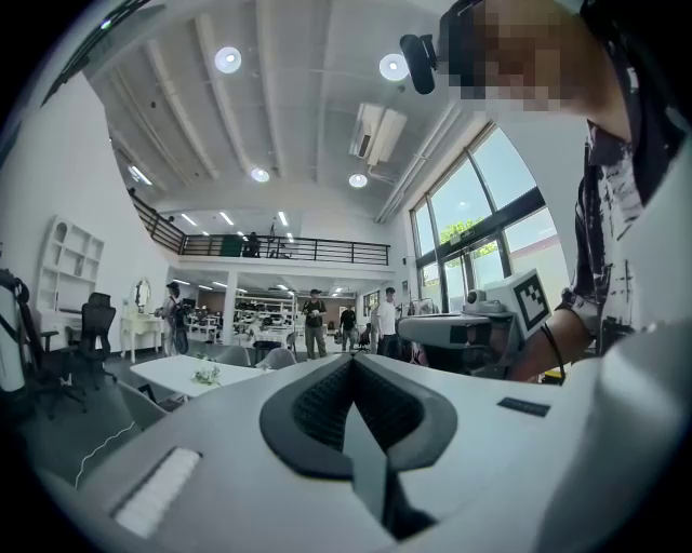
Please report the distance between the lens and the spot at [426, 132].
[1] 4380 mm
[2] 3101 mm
2

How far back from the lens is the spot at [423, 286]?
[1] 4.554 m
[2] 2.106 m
1

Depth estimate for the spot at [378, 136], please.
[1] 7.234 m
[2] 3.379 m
2

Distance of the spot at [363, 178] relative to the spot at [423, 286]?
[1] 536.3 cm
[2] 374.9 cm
2

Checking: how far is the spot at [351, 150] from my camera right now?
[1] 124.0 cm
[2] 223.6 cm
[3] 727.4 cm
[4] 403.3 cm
4

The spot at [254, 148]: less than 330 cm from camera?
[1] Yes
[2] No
2

